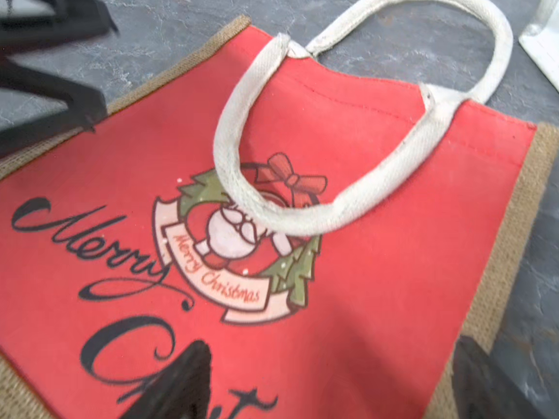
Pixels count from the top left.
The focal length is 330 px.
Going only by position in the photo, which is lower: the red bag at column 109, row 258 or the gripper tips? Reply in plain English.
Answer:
In the photo, the gripper tips appear lower than the red bag at column 109, row 258.
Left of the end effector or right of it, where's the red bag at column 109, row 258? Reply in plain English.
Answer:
Relative to my fingers, the red bag at column 109, row 258 is on my left.
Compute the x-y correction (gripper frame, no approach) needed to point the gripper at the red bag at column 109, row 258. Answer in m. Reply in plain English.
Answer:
The sideways and vertical offset from the gripper's axis to the red bag at column 109, row 258 is 0.130 m left and 0.041 m down.
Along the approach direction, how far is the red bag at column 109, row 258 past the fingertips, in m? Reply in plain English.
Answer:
In the gripper's forward direction, the gap from the tips to the red bag at column 109, row 258 measures 0.090 m.
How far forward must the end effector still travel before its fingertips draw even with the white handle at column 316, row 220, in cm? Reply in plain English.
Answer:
Ignoring sideways offset, the white handle at column 316, row 220 is ahead of the fingertips along the approach axis by 9.7 cm.
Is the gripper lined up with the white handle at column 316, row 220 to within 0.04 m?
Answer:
Yes.
